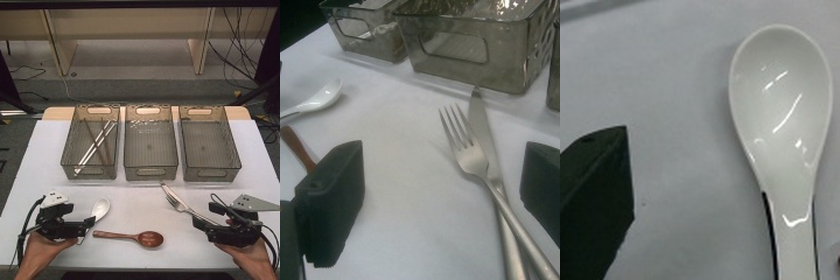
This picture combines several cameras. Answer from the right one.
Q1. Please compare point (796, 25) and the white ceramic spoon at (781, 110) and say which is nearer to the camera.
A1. The white ceramic spoon at (781, 110)

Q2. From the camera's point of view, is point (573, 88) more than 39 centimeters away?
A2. No

